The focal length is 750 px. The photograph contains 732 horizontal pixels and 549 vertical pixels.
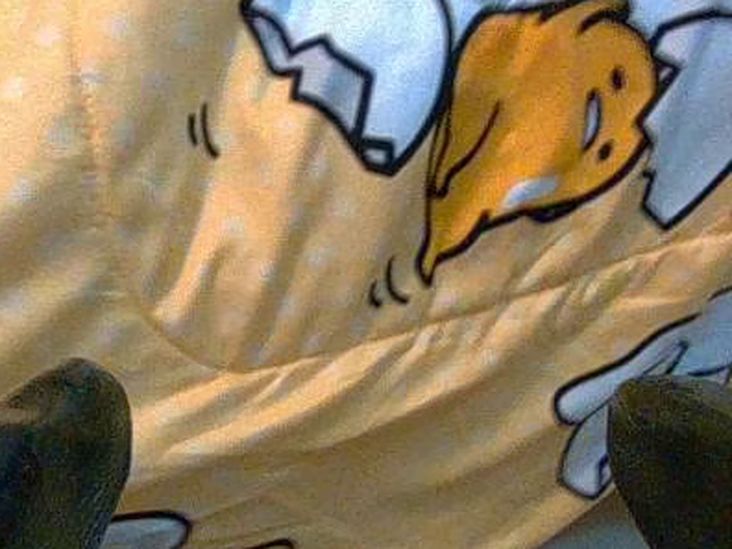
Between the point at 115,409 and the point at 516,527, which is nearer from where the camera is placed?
the point at 115,409

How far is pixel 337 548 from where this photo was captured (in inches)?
16.39

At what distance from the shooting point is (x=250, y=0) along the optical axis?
331mm

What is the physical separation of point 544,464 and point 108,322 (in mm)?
281

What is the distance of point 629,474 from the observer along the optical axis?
102mm

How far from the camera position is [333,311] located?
35.0 centimetres

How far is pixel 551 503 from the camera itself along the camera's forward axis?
0.478 m

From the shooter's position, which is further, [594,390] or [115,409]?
[594,390]

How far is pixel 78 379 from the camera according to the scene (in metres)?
0.092

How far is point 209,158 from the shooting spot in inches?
12.63

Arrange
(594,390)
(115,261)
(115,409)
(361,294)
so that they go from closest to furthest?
1. (115,409)
2. (115,261)
3. (361,294)
4. (594,390)

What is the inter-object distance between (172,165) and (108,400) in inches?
8.97

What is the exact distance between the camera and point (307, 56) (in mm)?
337

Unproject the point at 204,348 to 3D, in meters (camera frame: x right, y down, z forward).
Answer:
(-0.070, 0.032, 0.320)

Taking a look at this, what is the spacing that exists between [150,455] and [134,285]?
73 millimetres

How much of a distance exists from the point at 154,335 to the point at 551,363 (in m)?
0.222

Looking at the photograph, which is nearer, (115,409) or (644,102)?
(115,409)

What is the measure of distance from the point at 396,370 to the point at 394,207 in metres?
0.080

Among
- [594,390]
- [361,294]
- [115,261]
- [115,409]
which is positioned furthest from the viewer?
[594,390]

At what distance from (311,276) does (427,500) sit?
16.6 cm

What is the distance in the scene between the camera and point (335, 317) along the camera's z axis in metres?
0.350

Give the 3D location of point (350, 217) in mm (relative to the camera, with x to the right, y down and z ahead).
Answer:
(-7, -25, 345)

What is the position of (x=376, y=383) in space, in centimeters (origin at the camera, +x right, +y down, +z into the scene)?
(0.5, 5.4, 36.5)
